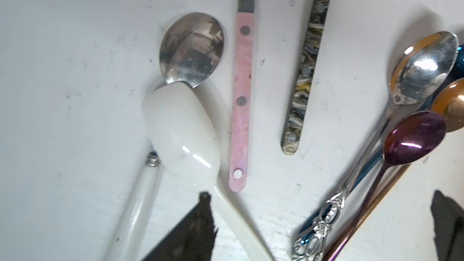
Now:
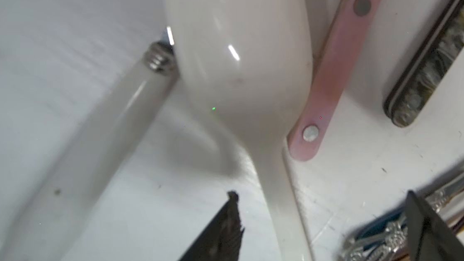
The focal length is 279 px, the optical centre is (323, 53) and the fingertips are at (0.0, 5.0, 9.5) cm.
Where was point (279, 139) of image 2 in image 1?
[217, 185]
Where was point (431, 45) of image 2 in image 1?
[290, 105]
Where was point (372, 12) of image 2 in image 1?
[248, 102]
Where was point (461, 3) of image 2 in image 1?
[296, 80]
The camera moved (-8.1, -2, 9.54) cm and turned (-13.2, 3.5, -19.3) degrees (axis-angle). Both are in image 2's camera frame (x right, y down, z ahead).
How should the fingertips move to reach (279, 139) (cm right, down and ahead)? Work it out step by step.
Match in image 1: (217, 185)
Lens distortion: small
Corrected for the turn = (217, 185) rotated by (13.2, -3.5, 19.3) degrees = (178, 74)
Parallax in x = 178 - 279 = -101 px
Pixels from centre = 178 - 323 = -145 px
Depth = (focal length × move right - pixels from centre × move ahead) / parallax = (279 × (-8.1) - (-145) × 9.54) / (-101) = (-2259.9 - (-1383.3)) / (-101) = -876.6 / (-101) = 8.7 cm
Right of the camera ≈ -1.4 cm
Down from the camera ≈ 2.5 cm
Offset = (right, down, depth) - fingertips = (-1.4, 2.5, 8.7) - (0.0, 5.0, 9.5) = (-1.4, -2.5, -0.8) cm
Would closing now pinch that exact spot? no
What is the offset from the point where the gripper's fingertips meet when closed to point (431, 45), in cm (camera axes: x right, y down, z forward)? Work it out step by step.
Match in image 1: (290, 105)
Lens distortion: small
Corrected for the turn = (290, 105) rotated by (13.2, -3.5, 19.3) degrees = (269, 25)
Parallax in x = 269 - 431 = -162 px
Pixels from centre = 269 - 323 = -54 px
Depth = (focal length × move right - pixels from centre × move ahead) / parallax = (279 × (-8.1) - (-54) × 9.54) / (-162) = (-2259.9 - (-515.16)) / (-162) = -1744.74 / (-162) = 10.8 cm
Right of the camera = (x - centre x) × depth / focal length = (431 - 323) × 10.8 / 279 = 4.2 cm
Down from the camera = (y - centre y) × depth / focal length = (45 - 53) × 10.8 / 279 = -0.3 cm
Offset = (right, down, depth) - fingertips = (4.2, -0.3, 10.8) - (0.0, 5.0, 9.5) = (4.2, -5.3, 1.3) cm
Would closing now pinch that exact spot? no
